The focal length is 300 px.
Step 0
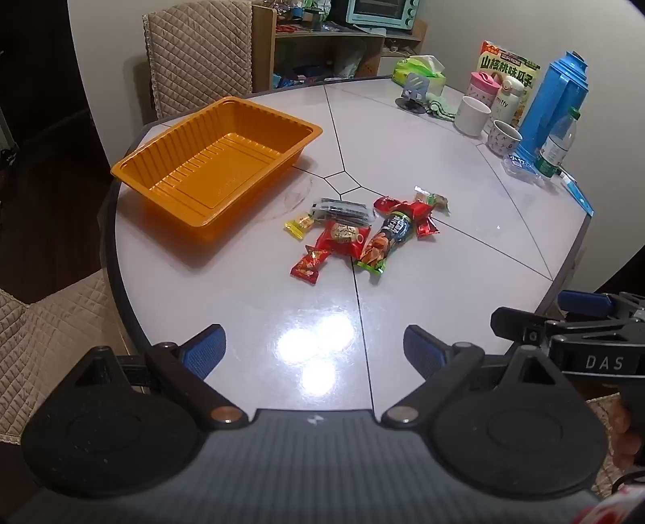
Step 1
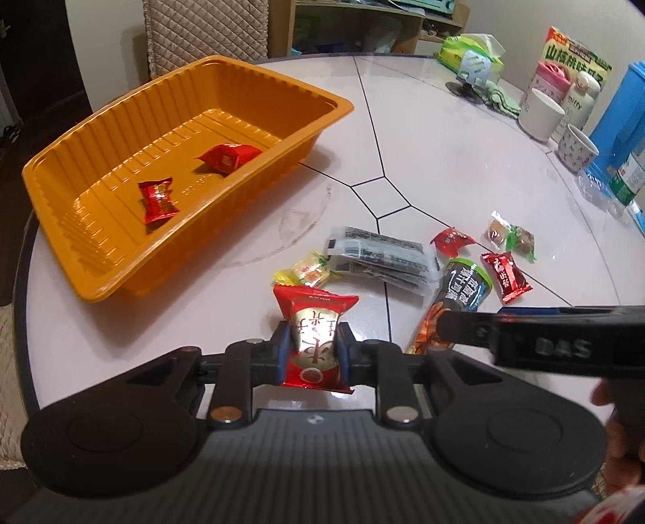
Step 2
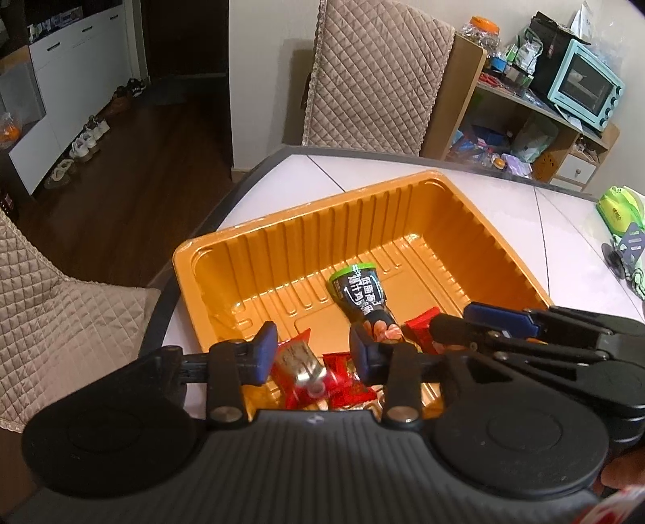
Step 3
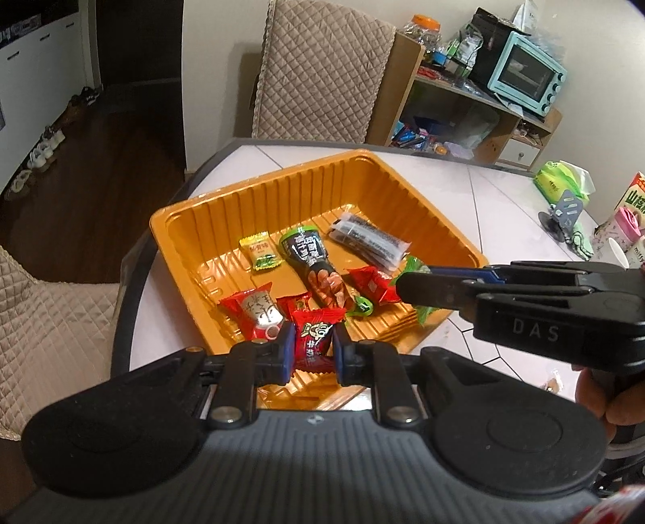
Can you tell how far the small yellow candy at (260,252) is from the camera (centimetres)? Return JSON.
{"result_cm": 30.3}
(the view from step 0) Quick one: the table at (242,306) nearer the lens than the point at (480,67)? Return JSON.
{"result": true}
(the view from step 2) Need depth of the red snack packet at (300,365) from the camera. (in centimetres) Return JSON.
{"result_cm": 20.0}
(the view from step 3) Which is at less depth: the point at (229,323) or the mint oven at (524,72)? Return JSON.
{"result": "point at (229,323)"}
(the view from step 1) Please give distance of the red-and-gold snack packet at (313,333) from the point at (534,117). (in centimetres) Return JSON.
{"result_cm": 59.0}
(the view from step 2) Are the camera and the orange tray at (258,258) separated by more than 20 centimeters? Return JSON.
{"result": true}
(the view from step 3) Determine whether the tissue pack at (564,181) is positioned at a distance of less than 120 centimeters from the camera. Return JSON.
{"result": true}
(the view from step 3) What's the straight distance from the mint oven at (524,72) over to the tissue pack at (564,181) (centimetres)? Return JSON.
{"result_cm": 77.4}
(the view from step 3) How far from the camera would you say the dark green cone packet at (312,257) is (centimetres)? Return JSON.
{"result_cm": 30.0}
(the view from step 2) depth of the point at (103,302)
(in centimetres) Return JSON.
{"result_cm": 55.6}
